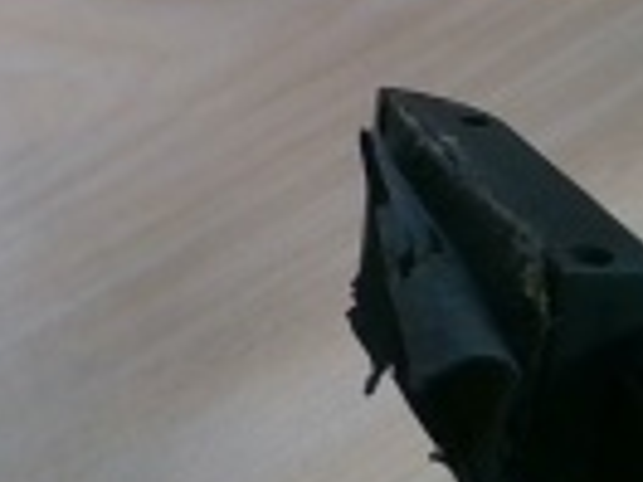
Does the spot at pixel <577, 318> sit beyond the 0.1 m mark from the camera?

no

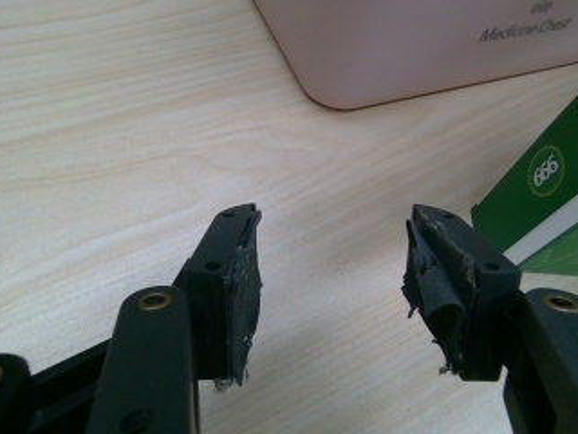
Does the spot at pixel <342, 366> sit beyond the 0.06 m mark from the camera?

yes

